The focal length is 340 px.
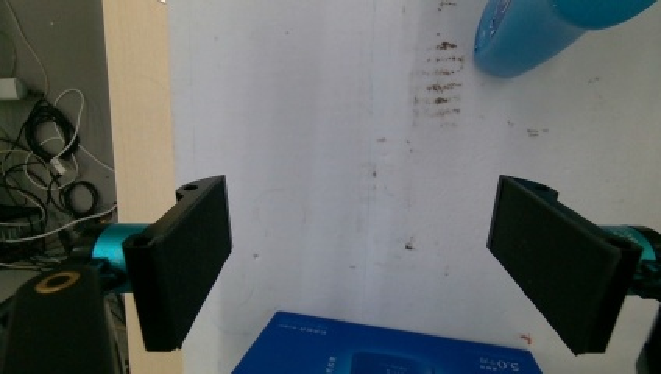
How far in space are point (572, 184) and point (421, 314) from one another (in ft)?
0.578

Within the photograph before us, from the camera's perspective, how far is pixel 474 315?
1.037ft

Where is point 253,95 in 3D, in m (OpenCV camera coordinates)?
(-0.073, -0.088, 0.327)

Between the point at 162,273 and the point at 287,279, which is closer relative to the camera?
the point at 162,273

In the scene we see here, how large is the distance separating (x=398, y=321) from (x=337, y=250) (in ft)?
0.305

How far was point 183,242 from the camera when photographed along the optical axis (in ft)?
0.252

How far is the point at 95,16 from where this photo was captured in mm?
1145

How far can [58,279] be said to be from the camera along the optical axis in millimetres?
61

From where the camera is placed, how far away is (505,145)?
28.9 cm

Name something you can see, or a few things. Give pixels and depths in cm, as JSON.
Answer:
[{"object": "blue box", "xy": [390, 346], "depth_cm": 30.7}]

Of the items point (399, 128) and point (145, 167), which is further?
point (145, 167)

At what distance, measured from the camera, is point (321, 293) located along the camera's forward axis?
344 millimetres

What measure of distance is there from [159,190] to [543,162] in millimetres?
392

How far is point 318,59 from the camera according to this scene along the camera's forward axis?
310 mm

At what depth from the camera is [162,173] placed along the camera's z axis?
0.384 metres

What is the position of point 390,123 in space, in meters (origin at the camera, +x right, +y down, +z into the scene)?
(0.056, -0.056, 0.305)

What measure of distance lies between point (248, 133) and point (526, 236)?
28.5 centimetres

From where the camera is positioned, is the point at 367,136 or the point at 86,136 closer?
the point at 367,136
